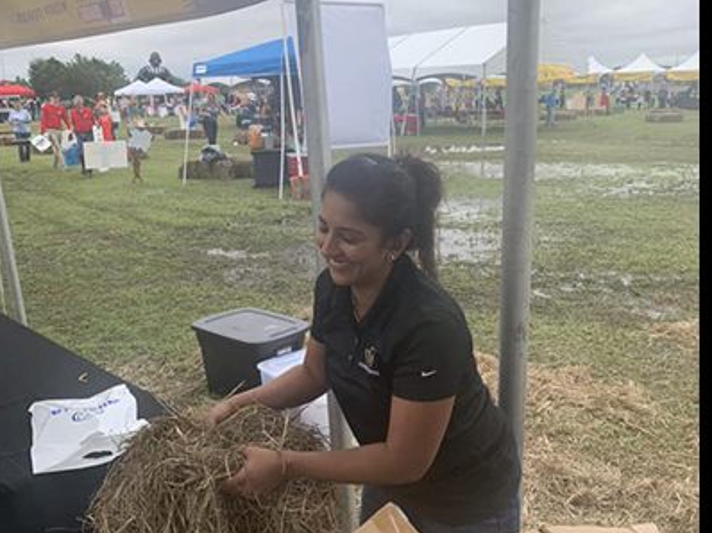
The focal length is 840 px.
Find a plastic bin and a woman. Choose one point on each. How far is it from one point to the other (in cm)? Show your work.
Plastic bin: at (244, 346), depth ≈ 354.5 cm
Woman: at (394, 367), depth ≈ 159.3 cm
Offset in the image plane ≈ 51.7 cm
Depth offset = 354.5 - 159.3 = 195.2 cm
Straight-line distance = √(offset in the image plane² + depth offset²) = √(51.7² + 195.2²) = 201.9 cm
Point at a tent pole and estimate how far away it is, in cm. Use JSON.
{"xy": [315, 111], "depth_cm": 195.7}
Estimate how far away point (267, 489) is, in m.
1.600
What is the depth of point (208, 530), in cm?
158.3
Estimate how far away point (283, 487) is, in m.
1.655
